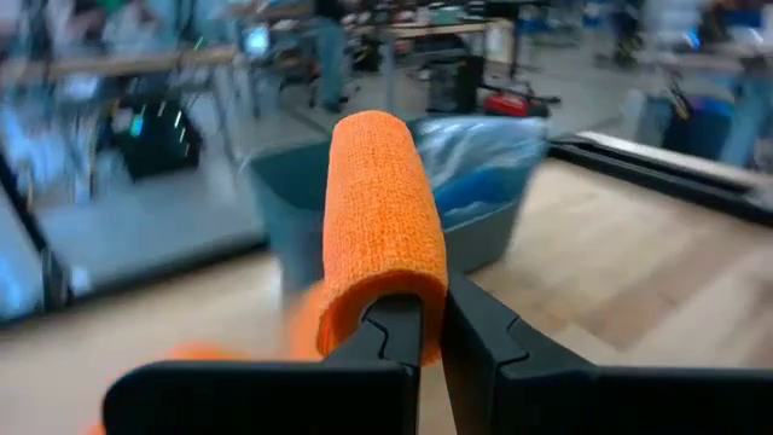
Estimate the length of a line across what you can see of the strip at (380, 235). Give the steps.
Physical span ≈ 3.4 cm
Opposite edges: (323, 231), (443, 241)
Span in the image = √((443 − 323)² + (241 − 231)²) = 120 px
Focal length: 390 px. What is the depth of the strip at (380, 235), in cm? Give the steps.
Depth = focal length × physical span / span in the image = 390 × 3.4 / 120 = 11.1 cm
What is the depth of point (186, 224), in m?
2.26
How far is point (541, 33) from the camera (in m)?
4.78
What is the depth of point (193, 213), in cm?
237.7
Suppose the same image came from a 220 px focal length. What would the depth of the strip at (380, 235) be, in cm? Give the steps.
Depth = focal length × physical span / span in the image = 220 × 3.4 / 120 = 6.2 cm
